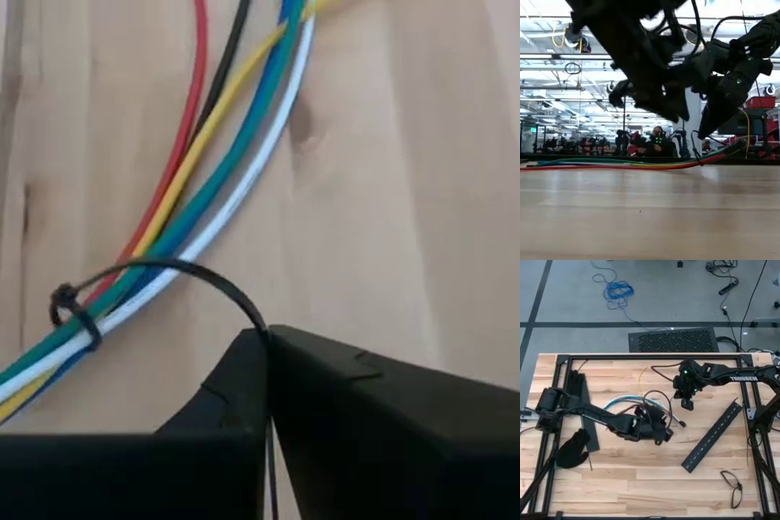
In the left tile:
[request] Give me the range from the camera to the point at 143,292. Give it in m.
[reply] About 0.176 m
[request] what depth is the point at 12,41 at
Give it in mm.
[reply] About 218 mm
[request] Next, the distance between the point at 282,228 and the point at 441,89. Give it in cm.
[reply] About 8.7 cm
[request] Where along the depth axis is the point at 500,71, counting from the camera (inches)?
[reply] About 7.8 in
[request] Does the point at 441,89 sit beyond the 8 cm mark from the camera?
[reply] Yes
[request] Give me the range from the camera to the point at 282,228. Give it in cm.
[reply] About 18.6 cm
